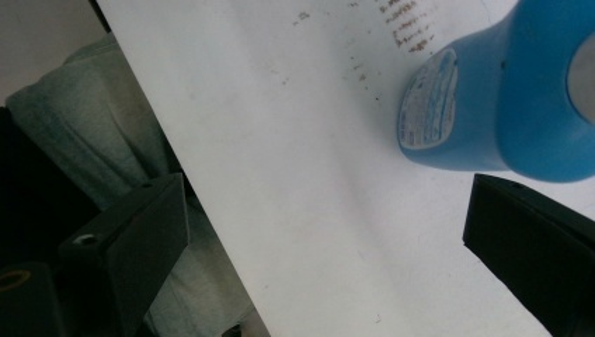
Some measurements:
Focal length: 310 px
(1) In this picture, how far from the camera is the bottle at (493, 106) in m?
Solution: 0.121 m
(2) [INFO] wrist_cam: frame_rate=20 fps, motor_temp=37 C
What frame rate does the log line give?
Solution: 20 fps
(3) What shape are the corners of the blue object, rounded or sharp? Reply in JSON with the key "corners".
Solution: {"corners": "rounded"}
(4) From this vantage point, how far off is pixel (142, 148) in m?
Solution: 0.430 m
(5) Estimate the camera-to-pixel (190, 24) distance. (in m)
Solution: 0.275 m
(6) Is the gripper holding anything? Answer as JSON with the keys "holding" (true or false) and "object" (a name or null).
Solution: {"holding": false, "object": null}
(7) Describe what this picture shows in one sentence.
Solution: A blue plastic container with a label sits on a marked white surface, with black gripper fingers at the sides of the view and grey and dark fabric beyond the surface's edge.
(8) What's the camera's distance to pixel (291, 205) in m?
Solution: 0.282 m
